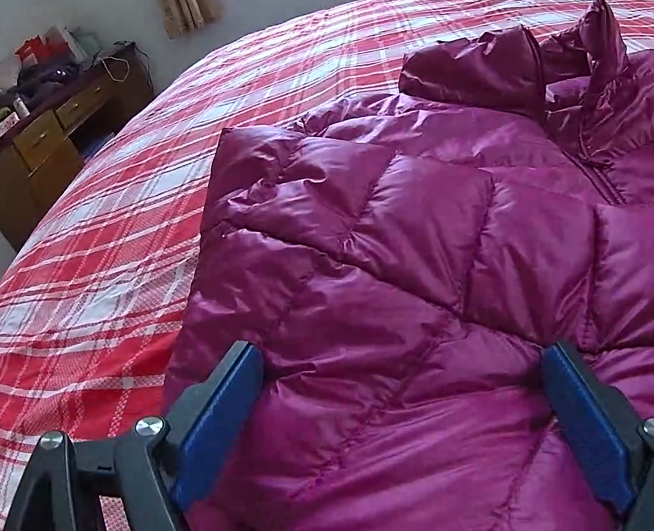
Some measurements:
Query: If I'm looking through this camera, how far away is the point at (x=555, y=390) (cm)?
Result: about 9.1 cm
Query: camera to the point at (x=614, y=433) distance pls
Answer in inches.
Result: about 2.4 in
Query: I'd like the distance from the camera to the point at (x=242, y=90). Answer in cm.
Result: about 54.7 cm
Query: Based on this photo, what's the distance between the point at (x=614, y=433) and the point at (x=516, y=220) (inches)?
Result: about 3.3 in
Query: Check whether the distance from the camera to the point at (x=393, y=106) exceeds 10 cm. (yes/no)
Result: yes
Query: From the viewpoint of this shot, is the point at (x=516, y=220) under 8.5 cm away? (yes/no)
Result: no
